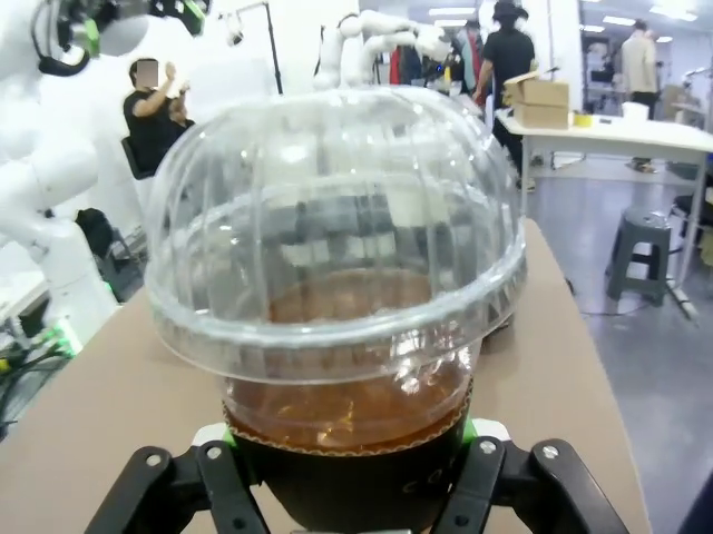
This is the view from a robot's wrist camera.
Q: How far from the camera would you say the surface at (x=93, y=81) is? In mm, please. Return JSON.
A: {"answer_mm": 2372}
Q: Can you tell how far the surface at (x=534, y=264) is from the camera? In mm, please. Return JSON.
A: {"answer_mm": 476}
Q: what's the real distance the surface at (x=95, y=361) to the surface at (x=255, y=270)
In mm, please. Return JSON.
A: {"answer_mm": 450}
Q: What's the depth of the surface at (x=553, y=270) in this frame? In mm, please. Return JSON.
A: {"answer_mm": 457}
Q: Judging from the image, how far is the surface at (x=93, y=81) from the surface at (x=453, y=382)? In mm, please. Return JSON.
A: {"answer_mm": 3430}
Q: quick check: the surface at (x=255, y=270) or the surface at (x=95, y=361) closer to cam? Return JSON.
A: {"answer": "surface at (x=255, y=270)"}
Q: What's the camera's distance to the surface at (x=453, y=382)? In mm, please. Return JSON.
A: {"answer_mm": 94}
